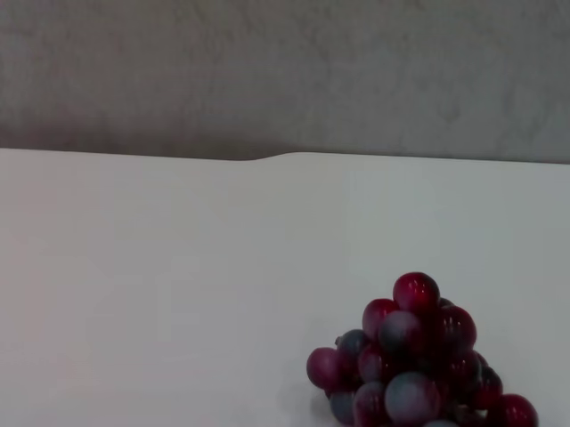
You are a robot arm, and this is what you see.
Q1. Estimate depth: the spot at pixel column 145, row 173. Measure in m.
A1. 0.480 meters

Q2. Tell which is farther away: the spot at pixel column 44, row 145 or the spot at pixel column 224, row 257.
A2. the spot at pixel column 44, row 145

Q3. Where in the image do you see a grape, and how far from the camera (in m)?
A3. column 414, row 365, 0.231 meters

